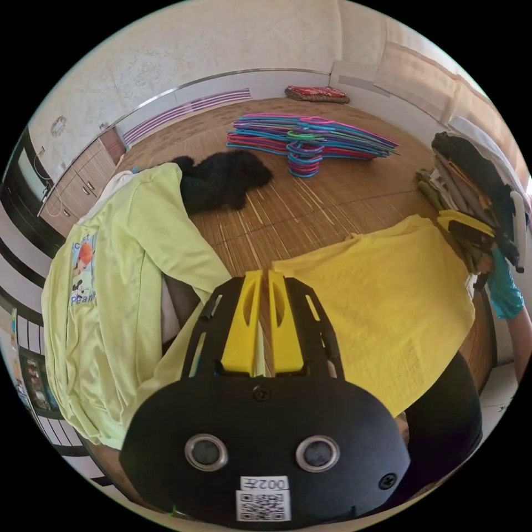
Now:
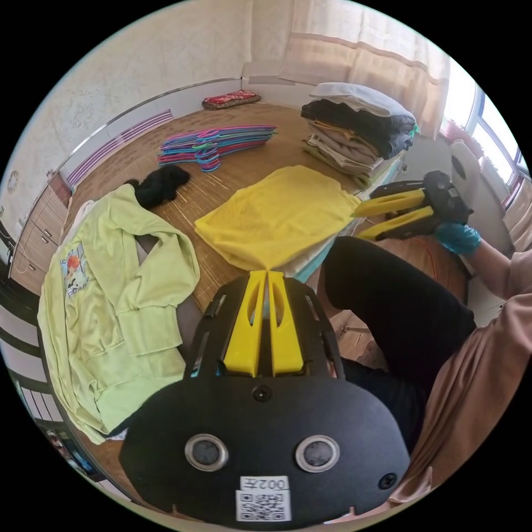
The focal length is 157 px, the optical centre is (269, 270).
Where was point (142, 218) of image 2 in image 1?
[178, 243]
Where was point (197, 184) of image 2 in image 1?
[281, 194]
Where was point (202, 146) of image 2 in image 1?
[304, 136]
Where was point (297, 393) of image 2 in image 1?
on the gripper
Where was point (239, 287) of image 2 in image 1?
on the gripper
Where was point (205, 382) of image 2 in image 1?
on the gripper
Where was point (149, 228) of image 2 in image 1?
[188, 270]
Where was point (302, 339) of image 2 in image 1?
on the gripper
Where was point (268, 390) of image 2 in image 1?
on the gripper
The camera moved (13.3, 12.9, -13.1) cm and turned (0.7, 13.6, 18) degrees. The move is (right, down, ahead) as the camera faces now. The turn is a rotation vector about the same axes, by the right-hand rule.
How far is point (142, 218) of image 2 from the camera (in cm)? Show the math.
In image 1: (178, 243)
Lens distortion: too large to triangulate
Depth ≈ 28.0 cm
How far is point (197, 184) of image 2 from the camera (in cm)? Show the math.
In image 1: (281, 194)
Lens distortion: too large to triangulate
Depth ≈ 41.1 cm
